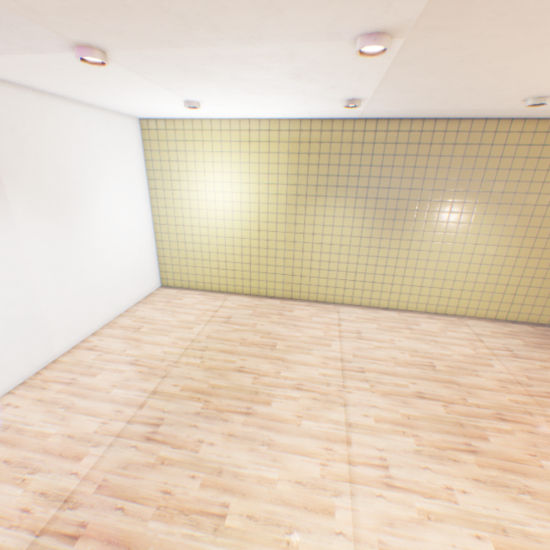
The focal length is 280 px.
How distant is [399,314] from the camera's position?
22.8ft

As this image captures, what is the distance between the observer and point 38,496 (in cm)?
296

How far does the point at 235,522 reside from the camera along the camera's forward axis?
2.78 m

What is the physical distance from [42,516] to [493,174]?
887 cm

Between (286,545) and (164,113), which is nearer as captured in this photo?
(286,545)

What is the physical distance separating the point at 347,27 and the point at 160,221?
6538 mm

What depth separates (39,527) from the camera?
8.87 feet

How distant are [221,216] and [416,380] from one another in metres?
5.65

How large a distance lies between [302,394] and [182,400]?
1.88 meters

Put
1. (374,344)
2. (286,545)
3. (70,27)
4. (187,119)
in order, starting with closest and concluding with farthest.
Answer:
(70,27) → (286,545) → (374,344) → (187,119)

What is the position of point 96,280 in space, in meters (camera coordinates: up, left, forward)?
(-0.12, 3.76, 5.80)

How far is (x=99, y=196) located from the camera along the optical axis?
568cm

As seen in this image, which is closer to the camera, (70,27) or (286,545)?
(70,27)

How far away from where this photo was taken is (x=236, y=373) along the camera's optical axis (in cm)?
481

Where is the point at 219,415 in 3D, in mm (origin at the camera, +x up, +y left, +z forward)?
(-2035, 803, 3982)

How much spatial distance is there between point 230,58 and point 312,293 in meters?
5.59

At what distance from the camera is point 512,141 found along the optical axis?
5.55 metres

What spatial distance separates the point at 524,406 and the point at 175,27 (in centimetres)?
655

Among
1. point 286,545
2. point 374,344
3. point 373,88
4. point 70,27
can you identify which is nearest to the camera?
point 70,27

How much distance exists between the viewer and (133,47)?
8.70 feet

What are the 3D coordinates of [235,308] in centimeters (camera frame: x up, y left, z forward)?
(-85, 103, 705)

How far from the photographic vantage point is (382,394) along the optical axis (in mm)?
4434
